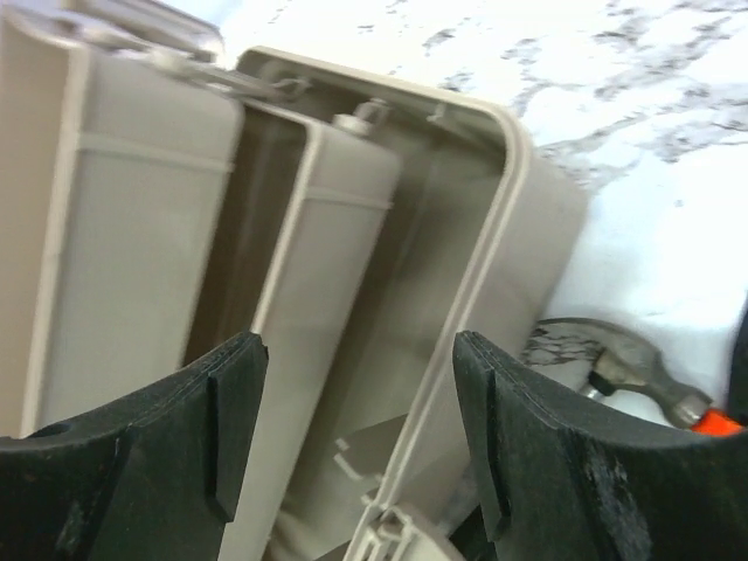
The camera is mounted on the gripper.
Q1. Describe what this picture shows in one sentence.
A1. Two black gripper fingers are positioned over an open grey-beige toolbox-like container with trays, on a white and grey marbled surface with a claw hammer nearby.

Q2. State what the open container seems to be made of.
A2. It seems to be made of plastic.

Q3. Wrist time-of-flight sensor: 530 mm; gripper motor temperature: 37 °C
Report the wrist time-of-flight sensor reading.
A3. The wrist time-of-flight sensor reads 530 mm.

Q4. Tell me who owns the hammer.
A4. Can't tell from the photo.

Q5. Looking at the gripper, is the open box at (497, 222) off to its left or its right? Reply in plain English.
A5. For alignment with the open box at (497, 222), the direction of travel is right.

